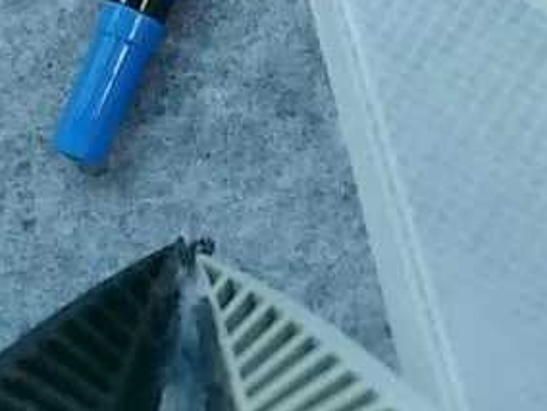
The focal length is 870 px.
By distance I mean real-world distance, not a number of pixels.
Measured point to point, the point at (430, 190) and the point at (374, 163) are 10 mm apart.
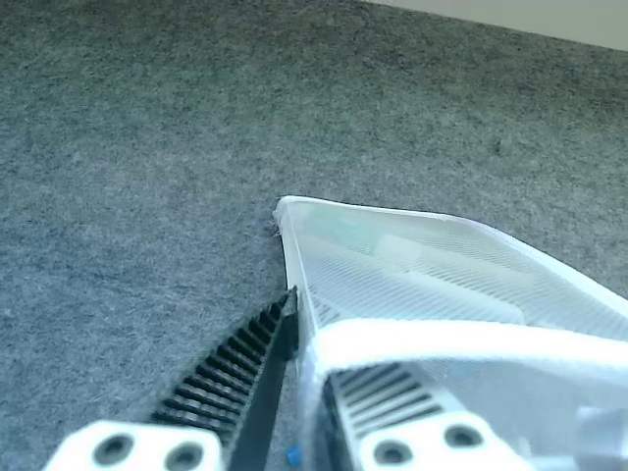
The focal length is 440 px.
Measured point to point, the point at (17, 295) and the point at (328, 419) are 246 mm apart.
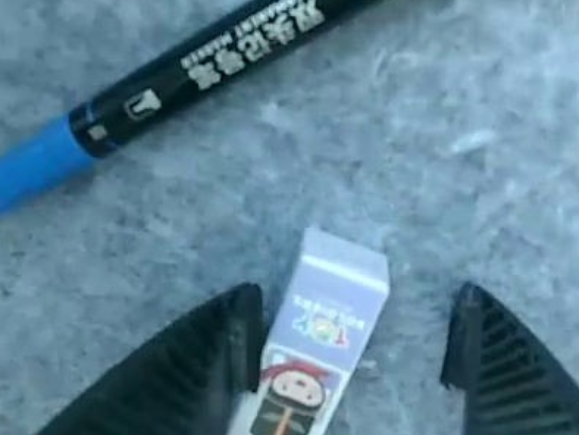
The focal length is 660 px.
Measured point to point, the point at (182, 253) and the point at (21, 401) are 52 mm apart.
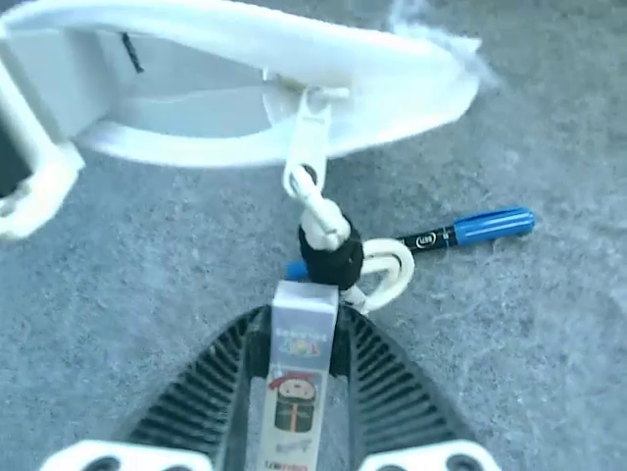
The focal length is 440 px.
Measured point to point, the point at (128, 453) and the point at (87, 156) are 345 mm apart.
